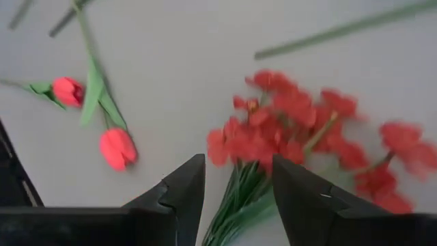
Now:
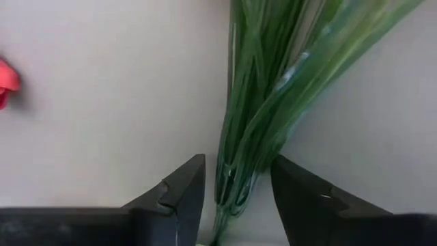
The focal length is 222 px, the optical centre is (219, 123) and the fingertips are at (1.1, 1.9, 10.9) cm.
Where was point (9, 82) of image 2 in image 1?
[134, 159]
